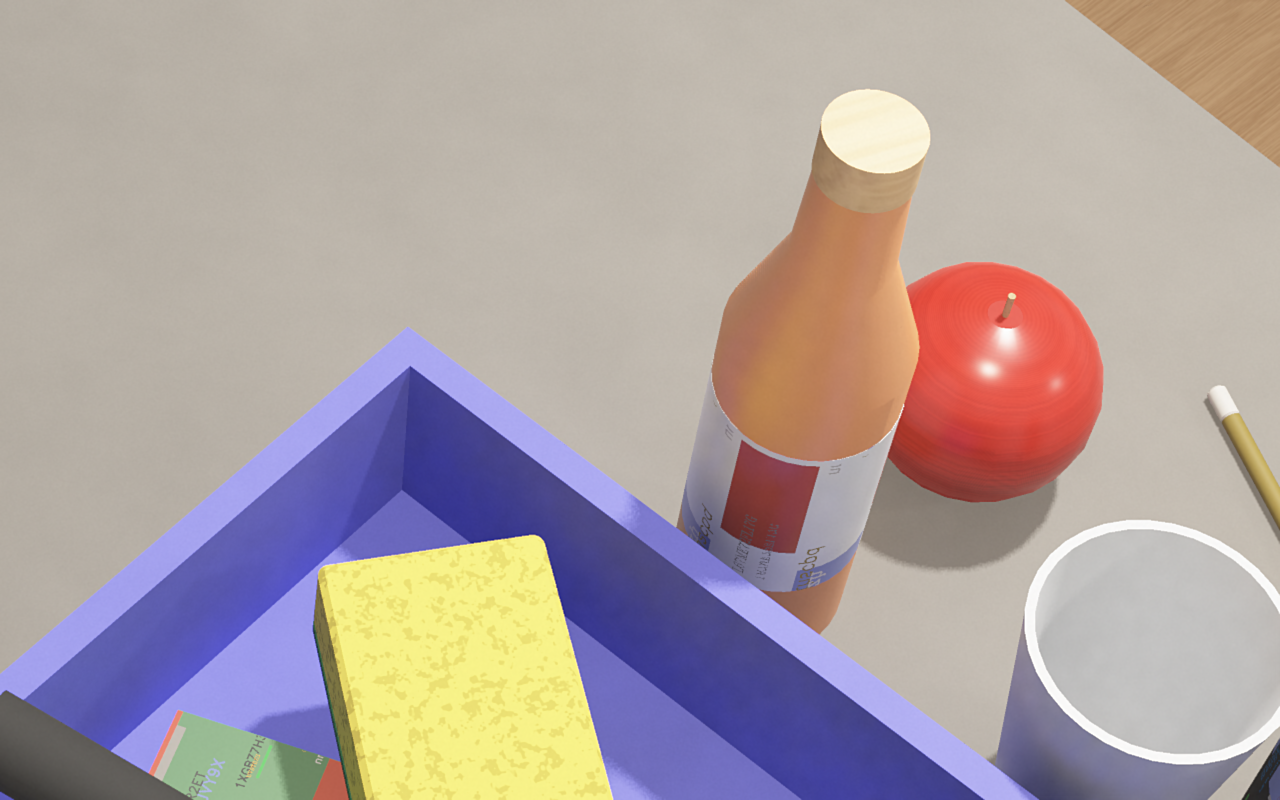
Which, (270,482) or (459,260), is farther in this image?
(459,260)

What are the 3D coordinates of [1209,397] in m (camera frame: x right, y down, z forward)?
(0.207, -0.001, 0.990)

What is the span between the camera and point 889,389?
803mm

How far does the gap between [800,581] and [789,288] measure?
0.426ft

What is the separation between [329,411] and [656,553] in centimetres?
11.3

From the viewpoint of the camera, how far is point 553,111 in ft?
3.416

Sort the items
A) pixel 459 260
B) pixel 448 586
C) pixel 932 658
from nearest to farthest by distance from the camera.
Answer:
pixel 448 586 → pixel 932 658 → pixel 459 260

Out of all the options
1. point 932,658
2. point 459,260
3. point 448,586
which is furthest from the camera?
point 459,260

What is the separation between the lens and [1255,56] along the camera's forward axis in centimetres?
200.3

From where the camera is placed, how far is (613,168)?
3.372 feet

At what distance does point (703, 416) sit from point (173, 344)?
0.216m

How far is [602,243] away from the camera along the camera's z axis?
1006 mm

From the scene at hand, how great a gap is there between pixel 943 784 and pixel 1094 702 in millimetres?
101

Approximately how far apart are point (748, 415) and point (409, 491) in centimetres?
16.1

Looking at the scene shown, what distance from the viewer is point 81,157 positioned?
1003 mm

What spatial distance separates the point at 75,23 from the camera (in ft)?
3.415

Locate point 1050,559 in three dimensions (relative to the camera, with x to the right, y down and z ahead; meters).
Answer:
(0.123, 0.048, 0.819)

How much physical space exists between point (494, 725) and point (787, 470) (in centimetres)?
11.7

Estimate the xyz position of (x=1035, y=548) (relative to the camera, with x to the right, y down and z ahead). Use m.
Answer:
(0.138, 0.052, 0.948)

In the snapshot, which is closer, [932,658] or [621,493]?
[621,493]

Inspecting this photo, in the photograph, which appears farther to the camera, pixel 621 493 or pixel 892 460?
pixel 892 460

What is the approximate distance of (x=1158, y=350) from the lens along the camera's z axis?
39.58 inches

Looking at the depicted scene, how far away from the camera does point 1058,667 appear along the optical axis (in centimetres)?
87.5
